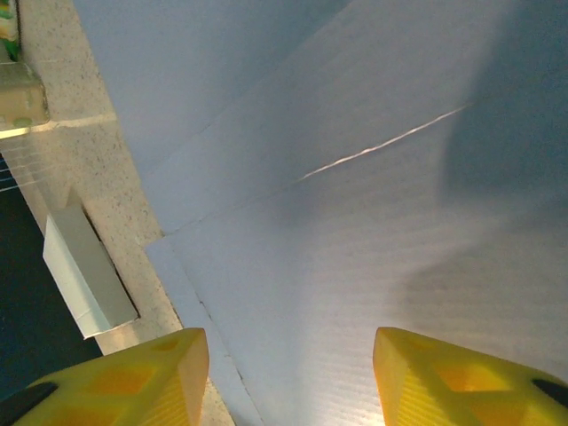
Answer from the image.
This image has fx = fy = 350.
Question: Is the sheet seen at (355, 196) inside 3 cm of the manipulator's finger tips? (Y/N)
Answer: N.

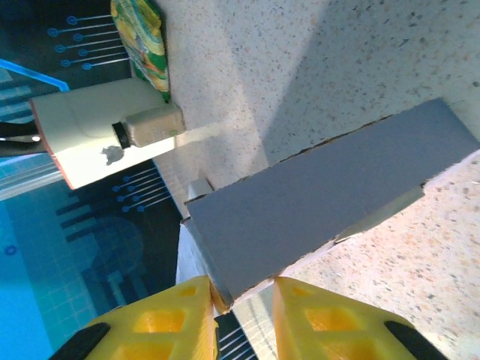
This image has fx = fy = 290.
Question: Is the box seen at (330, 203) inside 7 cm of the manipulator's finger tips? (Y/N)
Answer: Y.

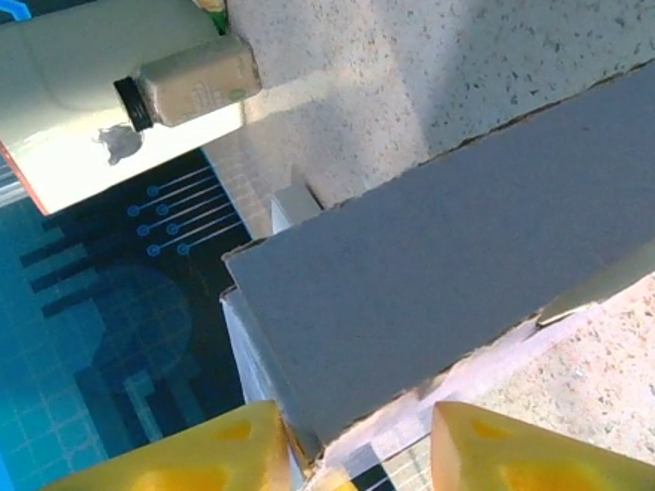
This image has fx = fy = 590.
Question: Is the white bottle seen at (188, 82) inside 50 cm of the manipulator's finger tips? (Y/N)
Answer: Y.

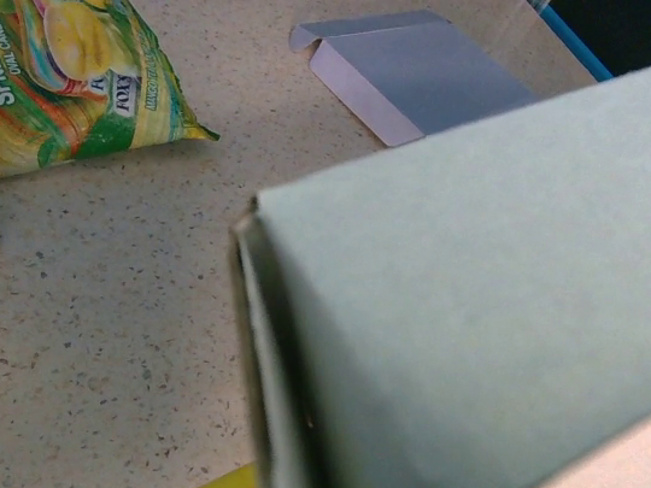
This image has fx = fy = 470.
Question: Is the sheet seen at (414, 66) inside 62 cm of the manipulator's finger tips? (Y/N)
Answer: Y.

